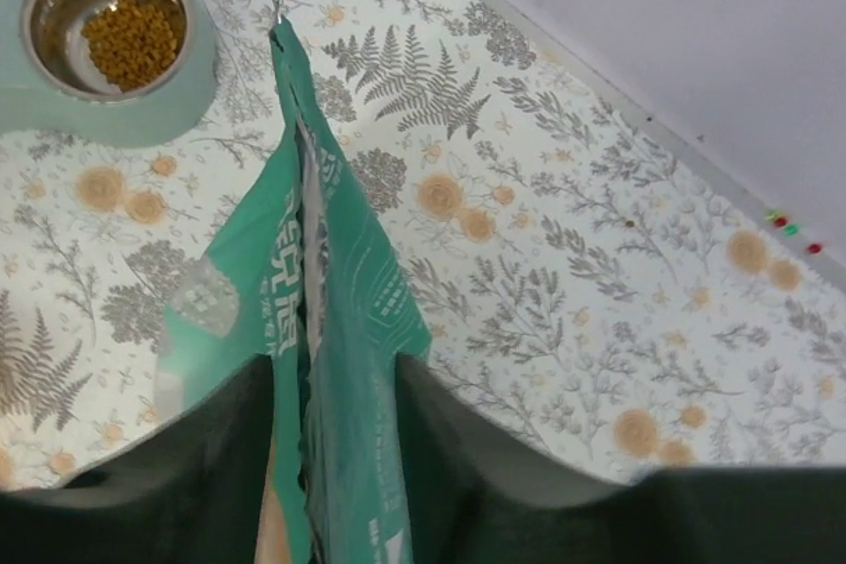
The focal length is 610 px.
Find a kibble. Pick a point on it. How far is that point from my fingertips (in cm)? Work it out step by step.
Where the fingertips would meet: pixel (333, 363), depth ≈ 14.9 cm
Kibble: pixel (131, 38), depth ≈ 50.4 cm
Forward = object depth − fingertip depth = 50.4 − 14.9 = 35.5 cm
Right of the fingertips ≈ -17.1 cm
Down from the fingertips ≈ -22.9 cm
Distance = √(forward² + right² + down²) = √(35.5² + (-17.1)² + (-22.9)²) = 45.6 cm
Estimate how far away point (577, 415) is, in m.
0.511
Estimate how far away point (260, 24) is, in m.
0.542
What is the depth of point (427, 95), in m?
0.547
